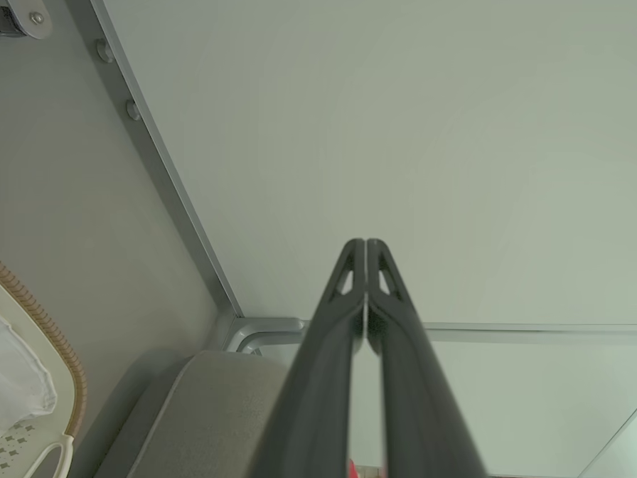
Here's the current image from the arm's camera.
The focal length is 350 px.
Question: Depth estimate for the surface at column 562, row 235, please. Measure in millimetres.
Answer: 601mm

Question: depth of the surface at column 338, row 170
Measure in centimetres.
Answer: 60.7cm

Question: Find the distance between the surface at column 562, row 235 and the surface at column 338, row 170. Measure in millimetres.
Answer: 438mm

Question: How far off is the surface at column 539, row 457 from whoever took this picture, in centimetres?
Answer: 115.5cm

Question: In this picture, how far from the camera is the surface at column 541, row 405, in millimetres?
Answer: 956mm

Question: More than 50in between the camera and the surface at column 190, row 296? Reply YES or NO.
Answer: NO

